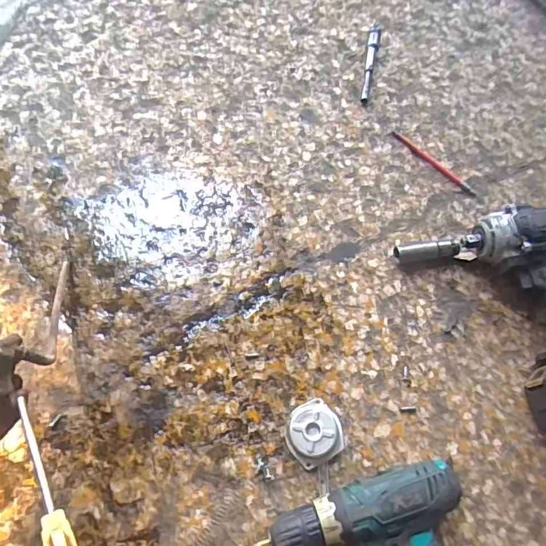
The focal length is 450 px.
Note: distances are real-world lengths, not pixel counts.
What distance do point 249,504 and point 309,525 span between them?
3.07 inches

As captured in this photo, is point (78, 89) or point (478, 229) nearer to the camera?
point (478, 229)

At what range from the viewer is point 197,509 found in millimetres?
470

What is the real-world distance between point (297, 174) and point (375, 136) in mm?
130

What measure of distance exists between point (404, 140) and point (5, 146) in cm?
56.2

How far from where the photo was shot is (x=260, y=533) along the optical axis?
1.509 feet

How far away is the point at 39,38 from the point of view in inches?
27.85

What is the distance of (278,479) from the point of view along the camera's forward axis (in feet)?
1.576

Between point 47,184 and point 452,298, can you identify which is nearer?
point 452,298

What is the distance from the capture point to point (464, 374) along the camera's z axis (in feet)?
1.703

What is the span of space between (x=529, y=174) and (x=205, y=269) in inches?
17.97

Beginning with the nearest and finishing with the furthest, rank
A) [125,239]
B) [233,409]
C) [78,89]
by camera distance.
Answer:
1. [233,409]
2. [125,239]
3. [78,89]

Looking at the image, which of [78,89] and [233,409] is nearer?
[233,409]

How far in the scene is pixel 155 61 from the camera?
690 millimetres

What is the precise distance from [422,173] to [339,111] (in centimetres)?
15.3

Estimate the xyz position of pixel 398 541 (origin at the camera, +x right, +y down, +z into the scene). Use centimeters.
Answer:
(11.8, 25.1, 42.1)

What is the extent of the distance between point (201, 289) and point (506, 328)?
372 millimetres

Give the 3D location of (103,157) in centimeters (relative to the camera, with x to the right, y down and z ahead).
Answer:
(-23.8, -16.2, 63.0)

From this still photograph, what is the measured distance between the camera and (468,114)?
2.141 feet

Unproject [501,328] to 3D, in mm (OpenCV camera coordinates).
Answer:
(273, 66, 538)

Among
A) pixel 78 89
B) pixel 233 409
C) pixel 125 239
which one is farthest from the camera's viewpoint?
pixel 78 89

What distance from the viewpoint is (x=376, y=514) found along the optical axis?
42.1 cm

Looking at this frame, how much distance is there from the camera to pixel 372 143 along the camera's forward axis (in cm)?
63.8
